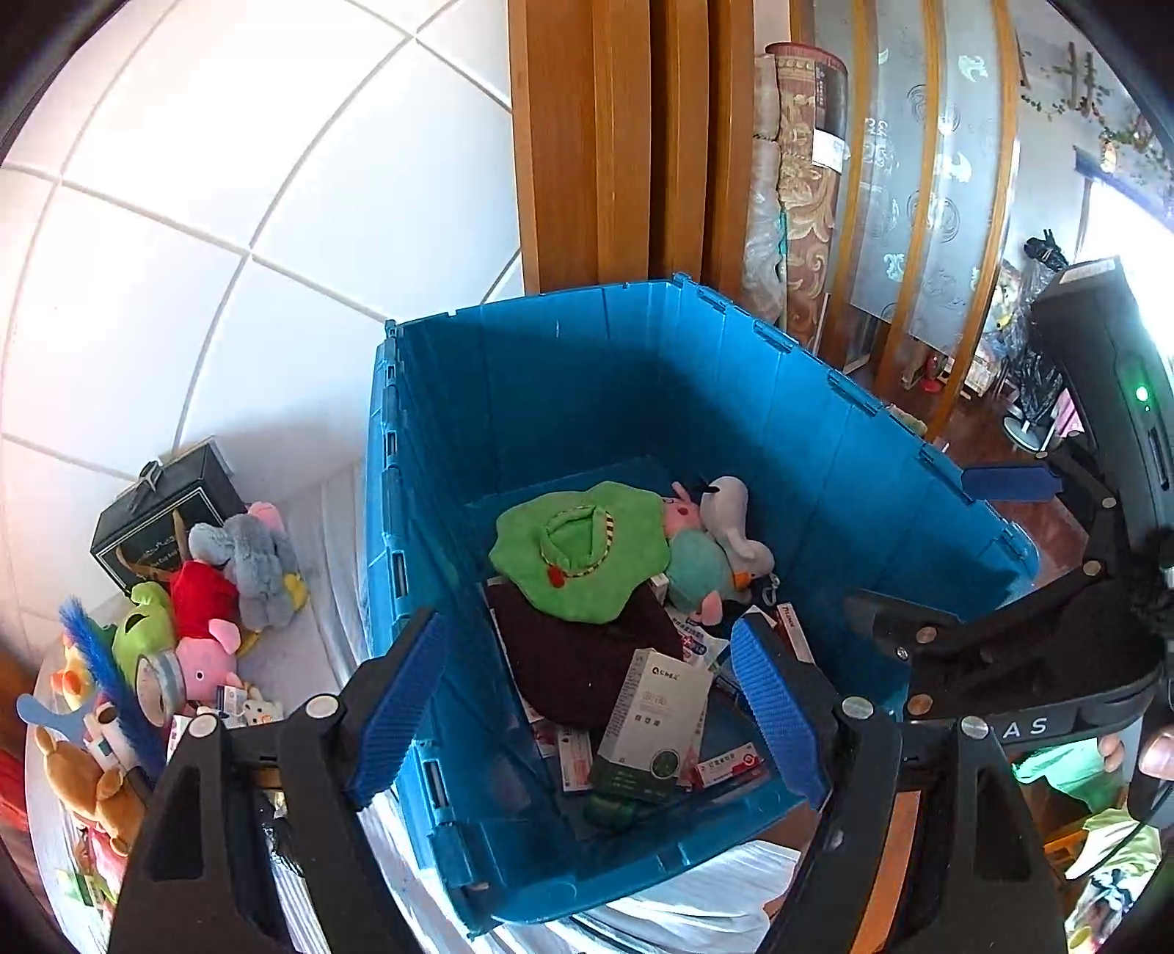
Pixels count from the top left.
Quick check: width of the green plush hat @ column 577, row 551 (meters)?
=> 0.184
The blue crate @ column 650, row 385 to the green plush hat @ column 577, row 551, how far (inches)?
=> 11.0
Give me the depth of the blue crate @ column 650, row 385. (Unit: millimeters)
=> 630
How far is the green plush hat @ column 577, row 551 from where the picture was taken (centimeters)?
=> 49.1
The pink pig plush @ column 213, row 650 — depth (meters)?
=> 0.396
